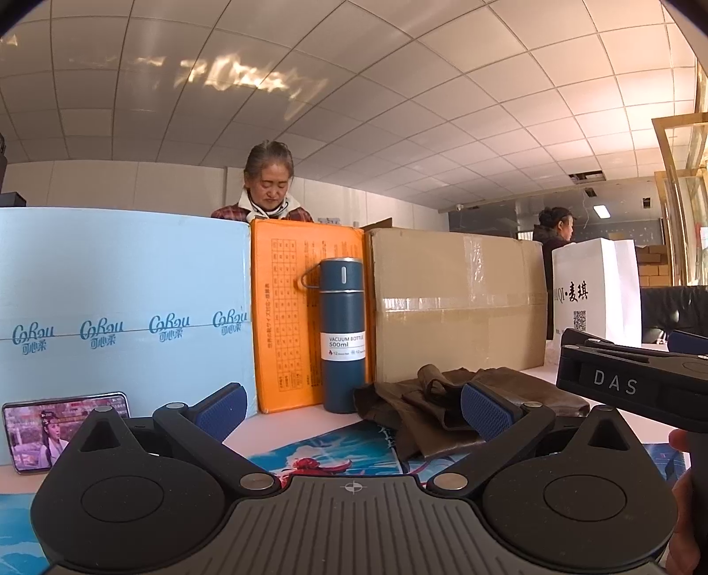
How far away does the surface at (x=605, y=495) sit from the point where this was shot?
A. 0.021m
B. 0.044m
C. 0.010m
B.
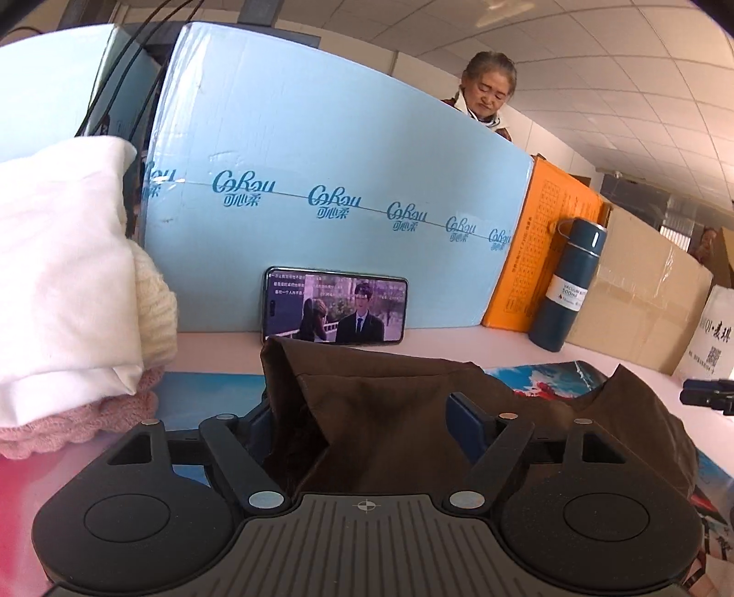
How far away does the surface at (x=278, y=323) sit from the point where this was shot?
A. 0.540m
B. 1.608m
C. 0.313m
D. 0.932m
C.
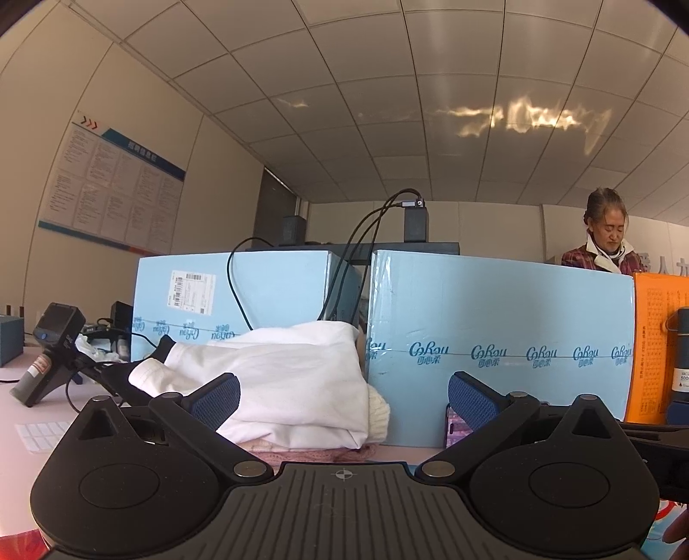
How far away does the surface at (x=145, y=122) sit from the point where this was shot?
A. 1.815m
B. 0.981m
A.
